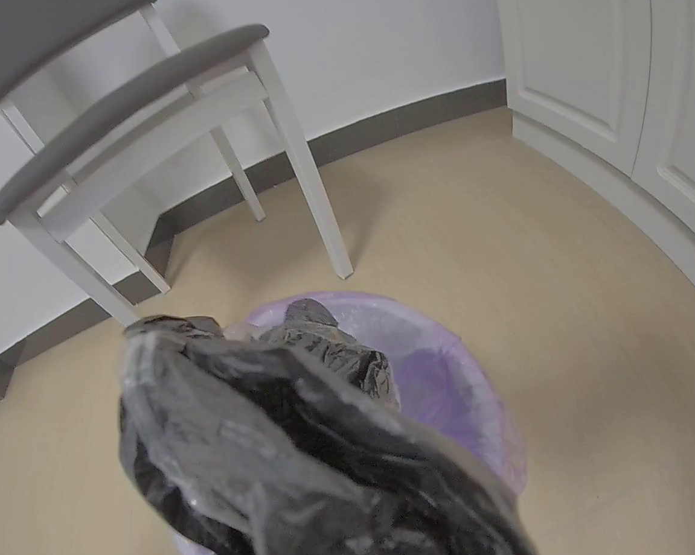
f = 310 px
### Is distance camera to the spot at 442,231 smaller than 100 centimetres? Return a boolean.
true

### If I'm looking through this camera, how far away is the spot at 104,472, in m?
0.405

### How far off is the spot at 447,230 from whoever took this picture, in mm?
632

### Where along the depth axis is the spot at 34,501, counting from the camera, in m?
0.362

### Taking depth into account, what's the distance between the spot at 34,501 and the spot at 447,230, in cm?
110.6

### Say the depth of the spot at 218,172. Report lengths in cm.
87.9

